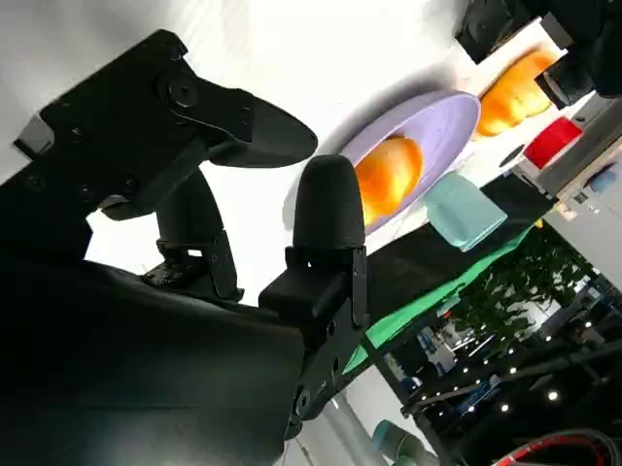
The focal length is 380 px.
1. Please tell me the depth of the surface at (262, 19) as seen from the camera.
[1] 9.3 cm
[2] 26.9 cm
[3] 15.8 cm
3
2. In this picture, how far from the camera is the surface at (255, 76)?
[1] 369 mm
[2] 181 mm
2
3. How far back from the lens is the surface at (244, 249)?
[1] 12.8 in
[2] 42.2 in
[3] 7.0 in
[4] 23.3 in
1
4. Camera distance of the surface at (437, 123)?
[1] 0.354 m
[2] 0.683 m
1
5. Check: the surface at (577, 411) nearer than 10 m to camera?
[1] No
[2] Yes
2
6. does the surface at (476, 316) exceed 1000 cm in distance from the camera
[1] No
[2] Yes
1
